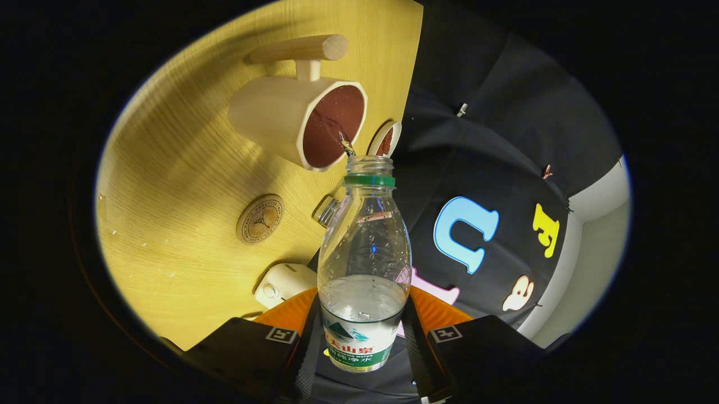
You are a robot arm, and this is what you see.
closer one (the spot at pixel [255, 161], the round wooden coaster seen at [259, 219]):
the spot at pixel [255, 161]
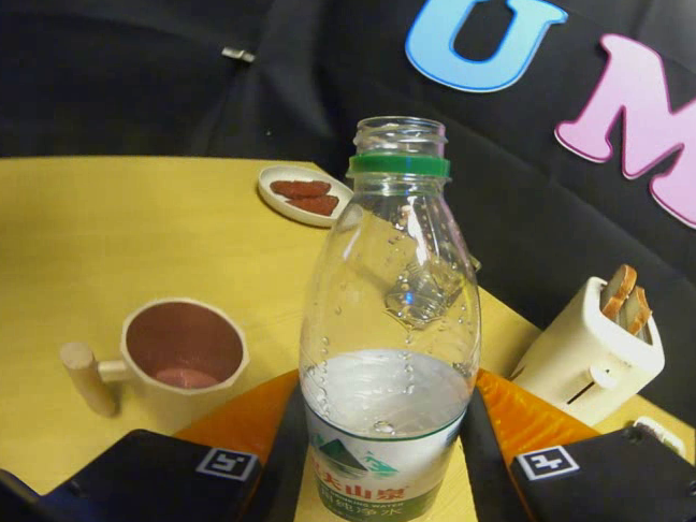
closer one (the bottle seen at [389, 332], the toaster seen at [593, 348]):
the bottle
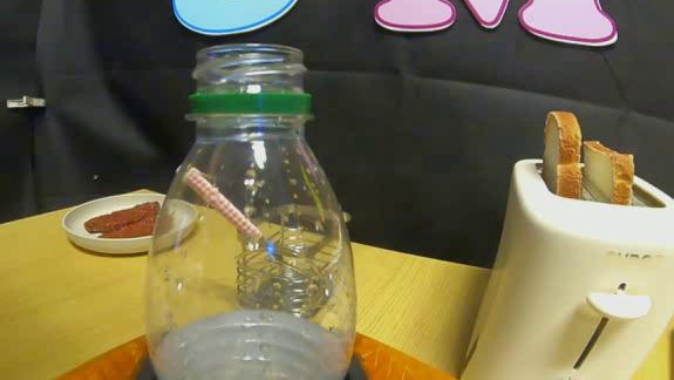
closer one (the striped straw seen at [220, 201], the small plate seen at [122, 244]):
the striped straw
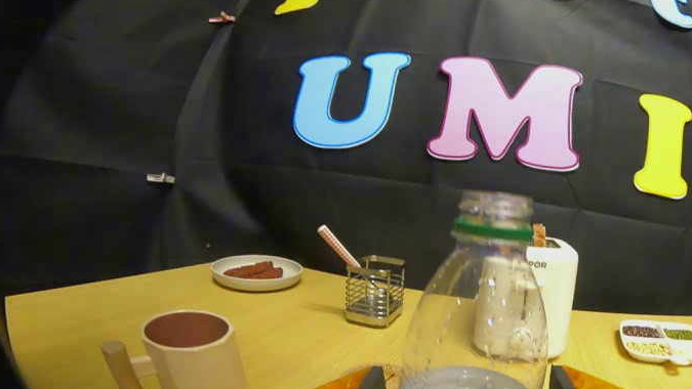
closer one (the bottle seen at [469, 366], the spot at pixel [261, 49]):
the bottle seen at [469, 366]
